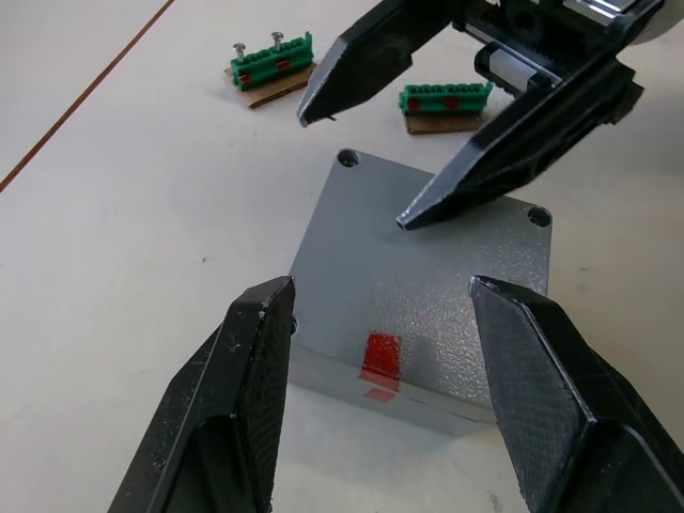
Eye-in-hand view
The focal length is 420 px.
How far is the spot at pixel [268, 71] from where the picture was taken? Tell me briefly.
22.4 cm or so.
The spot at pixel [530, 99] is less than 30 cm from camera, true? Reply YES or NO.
YES
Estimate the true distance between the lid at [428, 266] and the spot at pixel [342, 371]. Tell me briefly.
Approximately 3.9 cm.
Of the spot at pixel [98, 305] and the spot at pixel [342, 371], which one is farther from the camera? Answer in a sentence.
That would be the spot at pixel [98, 305].
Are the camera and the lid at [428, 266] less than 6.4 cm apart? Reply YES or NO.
NO
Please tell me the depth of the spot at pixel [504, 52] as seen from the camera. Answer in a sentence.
I'd estimate 13.3 cm.
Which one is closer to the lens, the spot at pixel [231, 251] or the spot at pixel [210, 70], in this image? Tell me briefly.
The spot at pixel [231, 251], it seems.
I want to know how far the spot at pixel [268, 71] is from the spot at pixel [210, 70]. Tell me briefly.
Around 3.8 cm.
